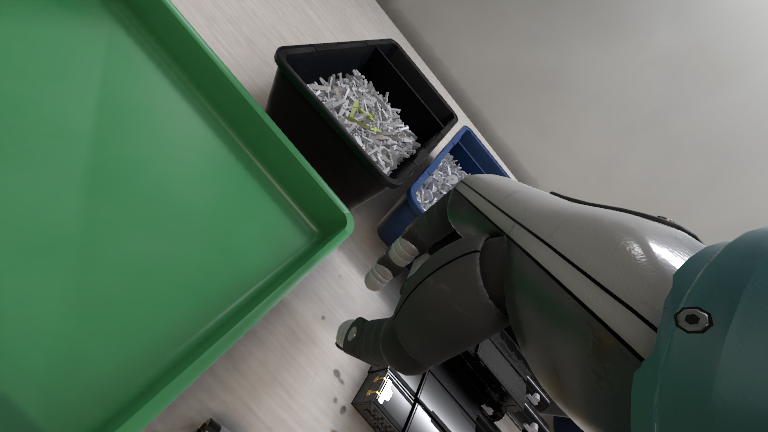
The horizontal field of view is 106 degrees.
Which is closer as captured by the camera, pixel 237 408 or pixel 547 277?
pixel 547 277

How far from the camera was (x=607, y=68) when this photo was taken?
54.4 cm

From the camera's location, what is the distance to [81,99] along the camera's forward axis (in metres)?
0.174

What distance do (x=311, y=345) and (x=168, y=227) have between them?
0.113 meters

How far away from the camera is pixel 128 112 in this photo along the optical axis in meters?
0.188

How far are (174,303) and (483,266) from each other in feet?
0.528

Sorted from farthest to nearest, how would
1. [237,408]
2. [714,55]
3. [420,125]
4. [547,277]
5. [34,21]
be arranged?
[714,55] > [420,125] > [34,21] > [237,408] > [547,277]

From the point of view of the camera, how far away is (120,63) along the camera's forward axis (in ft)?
0.657

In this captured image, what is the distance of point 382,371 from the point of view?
0.200m

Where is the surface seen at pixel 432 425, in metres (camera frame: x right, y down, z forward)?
(0.032, 0.138, 0.195)

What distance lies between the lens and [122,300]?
144 millimetres

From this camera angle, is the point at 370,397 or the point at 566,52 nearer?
the point at 370,397

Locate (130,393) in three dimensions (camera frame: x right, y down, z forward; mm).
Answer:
(-112, 78, 130)

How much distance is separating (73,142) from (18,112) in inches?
0.98

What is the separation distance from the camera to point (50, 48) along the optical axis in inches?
6.96

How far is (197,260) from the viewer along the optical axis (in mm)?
173

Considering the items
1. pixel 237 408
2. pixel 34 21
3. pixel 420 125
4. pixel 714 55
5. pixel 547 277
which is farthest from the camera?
pixel 714 55

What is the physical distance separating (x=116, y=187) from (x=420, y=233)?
0.562 ft

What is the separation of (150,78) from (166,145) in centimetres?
5.8

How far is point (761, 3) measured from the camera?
43.6 cm

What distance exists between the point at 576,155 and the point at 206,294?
71.0 centimetres

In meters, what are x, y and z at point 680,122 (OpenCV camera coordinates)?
(0.537, -0.169, 0.533)

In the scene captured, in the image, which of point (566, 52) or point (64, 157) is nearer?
point (64, 157)
